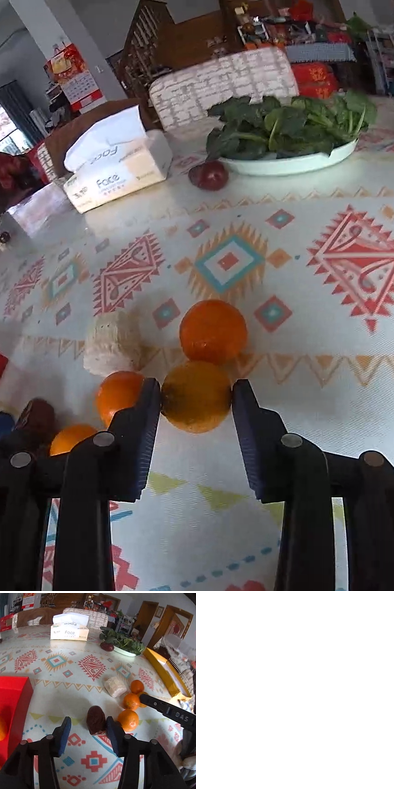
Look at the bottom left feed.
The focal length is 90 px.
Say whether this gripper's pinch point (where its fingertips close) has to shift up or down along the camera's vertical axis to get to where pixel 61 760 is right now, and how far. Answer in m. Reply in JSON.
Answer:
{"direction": "down", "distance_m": 0.052}

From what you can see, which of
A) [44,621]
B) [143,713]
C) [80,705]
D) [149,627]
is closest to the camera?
[80,705]

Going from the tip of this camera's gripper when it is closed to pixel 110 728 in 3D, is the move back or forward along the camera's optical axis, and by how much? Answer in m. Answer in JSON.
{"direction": "back", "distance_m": 0.033}

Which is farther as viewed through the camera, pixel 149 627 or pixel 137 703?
pixel 149 627

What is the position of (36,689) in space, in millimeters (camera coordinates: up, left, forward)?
(4, 112, 143)

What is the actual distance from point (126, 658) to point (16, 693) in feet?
1.16

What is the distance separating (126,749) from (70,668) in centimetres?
19.2

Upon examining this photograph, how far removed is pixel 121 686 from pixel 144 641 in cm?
322.3

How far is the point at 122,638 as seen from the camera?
1.044 ft

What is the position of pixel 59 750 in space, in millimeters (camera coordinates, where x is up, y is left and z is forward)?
(-48, 30, 60)

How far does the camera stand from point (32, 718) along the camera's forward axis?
11.0cm

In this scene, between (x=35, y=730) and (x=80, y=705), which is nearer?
(x=35, y=730)

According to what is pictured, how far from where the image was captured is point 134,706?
0.503ft

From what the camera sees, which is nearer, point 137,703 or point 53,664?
point 137,703

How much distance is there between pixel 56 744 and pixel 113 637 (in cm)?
38.3

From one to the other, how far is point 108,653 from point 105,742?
0.28 m

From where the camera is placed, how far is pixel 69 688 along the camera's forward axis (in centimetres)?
16.7

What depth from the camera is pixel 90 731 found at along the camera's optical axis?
113mm

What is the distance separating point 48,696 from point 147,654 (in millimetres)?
498

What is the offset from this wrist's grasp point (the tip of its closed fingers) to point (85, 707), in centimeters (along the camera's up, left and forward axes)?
(1.3, 0.8, 2.5)

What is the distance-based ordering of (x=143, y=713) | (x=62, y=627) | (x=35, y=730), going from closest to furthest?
(x=35, y=730) → (x=143, y=713) → (x=62, y=627)

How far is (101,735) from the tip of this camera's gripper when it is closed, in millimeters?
35

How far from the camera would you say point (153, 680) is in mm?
295

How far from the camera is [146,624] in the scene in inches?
91.72

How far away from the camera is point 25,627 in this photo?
0.35 m

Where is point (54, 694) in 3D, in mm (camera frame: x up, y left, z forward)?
(-5, 76, 149)

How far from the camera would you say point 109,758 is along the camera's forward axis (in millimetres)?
110
